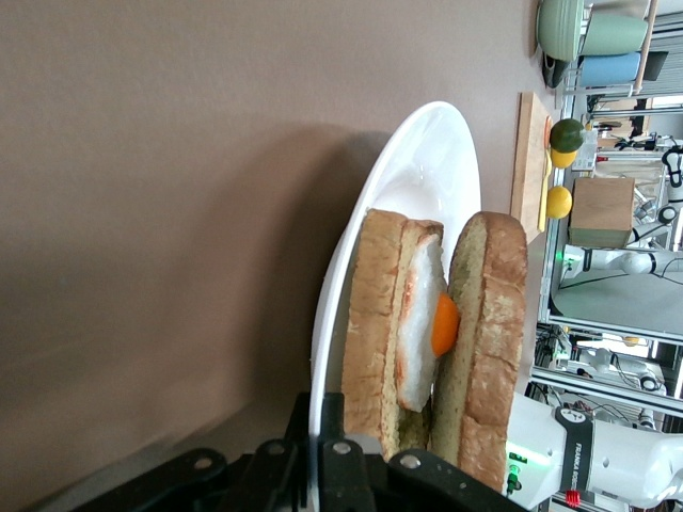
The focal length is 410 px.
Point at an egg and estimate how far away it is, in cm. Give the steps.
Location: (424, 320)
Opposite edges: (419, 411), (437, 237)
Size in pixels = √((437 - 419)² + (411 - 237)²) = 175 px
Physical size ≈ 8.6 cm
Distance = focal length × physical size / size in pixels = 410 × 8.6 / 175 = 20.1 cm
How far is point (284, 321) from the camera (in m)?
0.163
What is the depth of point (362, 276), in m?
0.157
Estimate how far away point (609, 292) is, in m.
2.280
